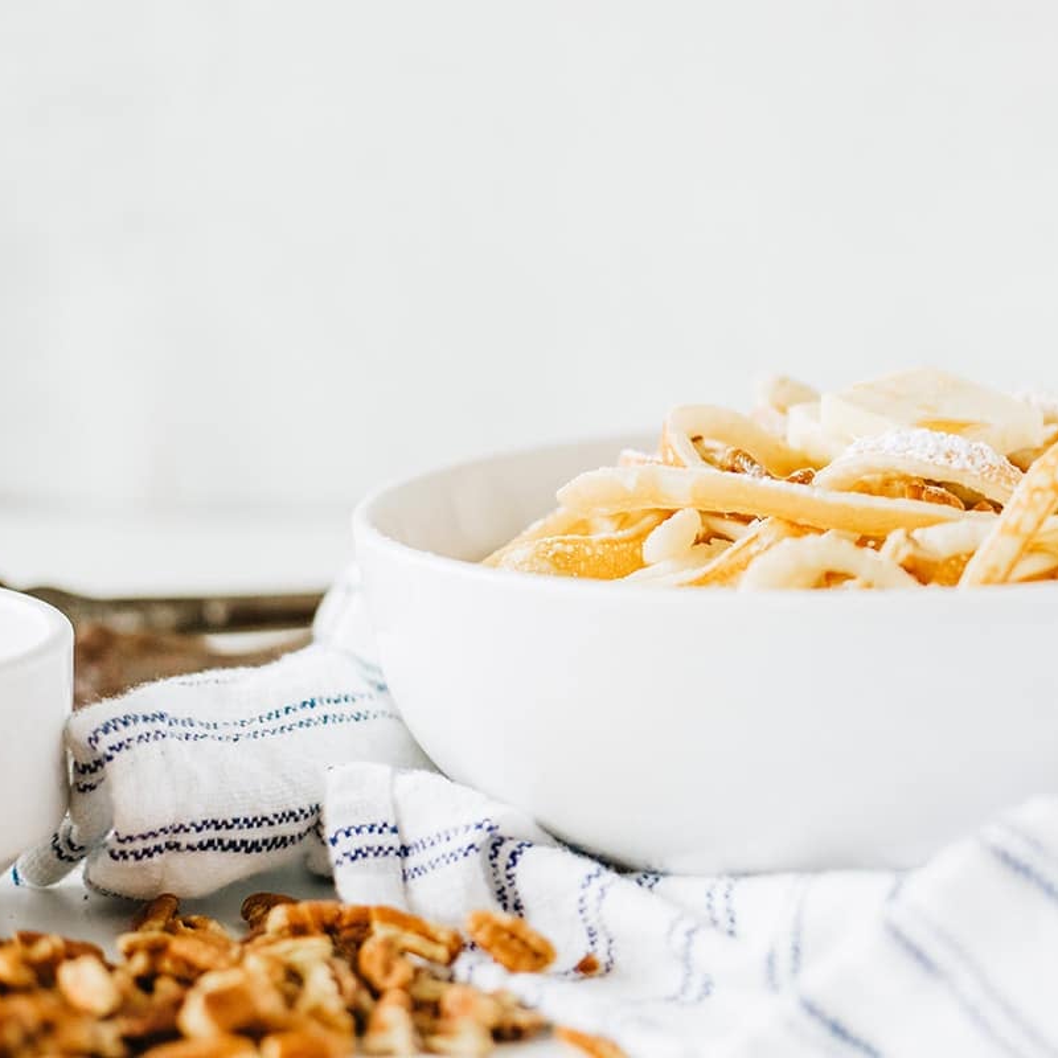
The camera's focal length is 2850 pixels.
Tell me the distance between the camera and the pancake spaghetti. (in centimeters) 62.8 centimeters.
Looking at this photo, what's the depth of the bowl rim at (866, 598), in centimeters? 55.3 centimeters.
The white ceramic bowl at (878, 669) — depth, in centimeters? 55.8 centimeters.
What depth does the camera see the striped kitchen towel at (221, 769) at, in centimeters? 62.8 centimeters.
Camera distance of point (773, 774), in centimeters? 57.3 centimeters.
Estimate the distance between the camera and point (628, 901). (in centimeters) 58.3 centimeters.
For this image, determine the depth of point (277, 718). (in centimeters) 65.7 centimeters.
